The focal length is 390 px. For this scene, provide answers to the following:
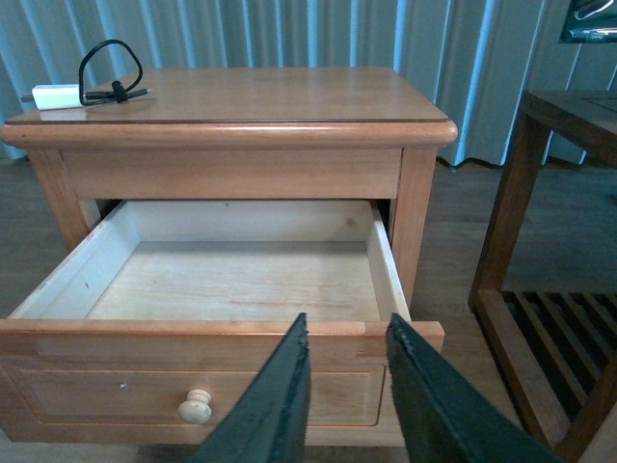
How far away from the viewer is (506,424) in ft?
0.204

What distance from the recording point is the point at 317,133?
1.272ft

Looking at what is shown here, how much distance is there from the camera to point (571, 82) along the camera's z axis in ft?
4.871

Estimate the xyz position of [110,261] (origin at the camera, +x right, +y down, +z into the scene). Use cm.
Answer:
(-25.0, 3.2, 47.9)

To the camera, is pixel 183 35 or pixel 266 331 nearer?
pixel 266 331

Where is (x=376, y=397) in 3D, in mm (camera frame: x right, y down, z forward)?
(53, 128, 304)

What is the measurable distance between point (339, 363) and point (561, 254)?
1078mm

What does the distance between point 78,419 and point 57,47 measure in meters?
1.610

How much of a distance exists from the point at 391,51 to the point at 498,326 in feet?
3.666

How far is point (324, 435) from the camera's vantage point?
33.2 centimetres

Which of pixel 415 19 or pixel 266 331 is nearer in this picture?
pixel 266 331

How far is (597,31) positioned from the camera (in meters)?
0.401

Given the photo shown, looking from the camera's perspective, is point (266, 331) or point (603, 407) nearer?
point (266, 331)

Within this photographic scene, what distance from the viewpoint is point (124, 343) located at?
276mm

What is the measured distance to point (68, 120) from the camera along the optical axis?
39.7cm

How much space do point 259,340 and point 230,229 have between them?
0.297 m

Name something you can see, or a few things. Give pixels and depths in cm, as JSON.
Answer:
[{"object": "dark wooden slatted stand", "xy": [559, 317], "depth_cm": 76.2}]

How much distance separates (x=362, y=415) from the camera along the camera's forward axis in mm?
316
